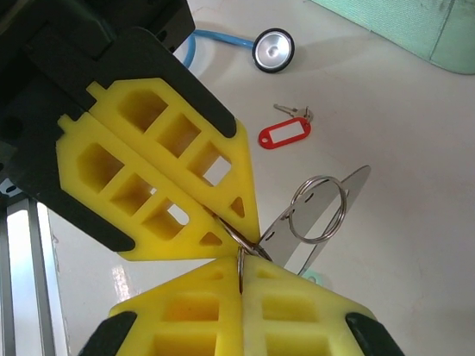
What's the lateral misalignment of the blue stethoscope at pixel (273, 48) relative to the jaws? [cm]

3.4 centimetres to the right, approximately.

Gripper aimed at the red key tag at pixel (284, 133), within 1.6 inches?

No.

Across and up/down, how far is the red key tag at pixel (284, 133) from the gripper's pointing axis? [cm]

In the end effector's frame, pointing the fingers straight at the red key tag at pixel (284, 133) calls for a shift of 4.1 centimetres to the right and 5.0 centimetres down.

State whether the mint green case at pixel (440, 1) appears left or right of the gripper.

Right, judging by the image.

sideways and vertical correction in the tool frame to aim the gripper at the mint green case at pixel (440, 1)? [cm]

You'd move 16.5 centimetres to the right and 6.1 centimetres up.

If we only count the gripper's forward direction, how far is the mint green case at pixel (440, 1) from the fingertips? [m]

About 0.238 metres, forward only.

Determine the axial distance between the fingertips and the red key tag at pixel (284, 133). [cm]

21.7 centimetres in the pointing direction.

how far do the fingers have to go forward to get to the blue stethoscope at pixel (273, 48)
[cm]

Approximately 29.3 centimetres.

